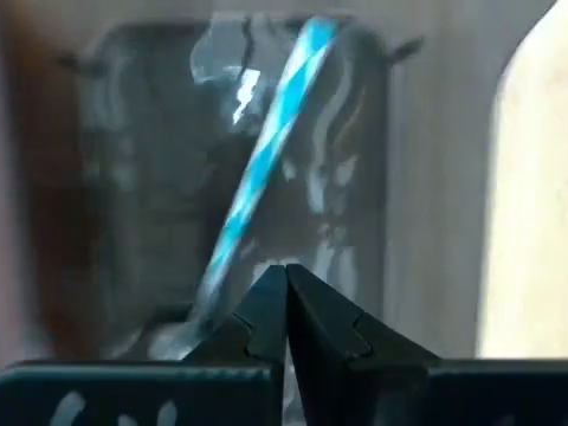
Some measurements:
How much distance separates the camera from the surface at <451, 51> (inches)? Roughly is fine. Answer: About 6 in from the camera.
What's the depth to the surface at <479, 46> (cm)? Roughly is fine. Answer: 16 cm from the camera.
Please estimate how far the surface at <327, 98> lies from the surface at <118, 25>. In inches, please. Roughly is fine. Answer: My estimate is 3 in.
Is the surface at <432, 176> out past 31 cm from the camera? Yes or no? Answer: No.
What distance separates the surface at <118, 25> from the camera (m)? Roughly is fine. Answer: 0.14 m, roughly.
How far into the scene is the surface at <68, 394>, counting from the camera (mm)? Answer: Roughly 33 mm from the viewpoint.
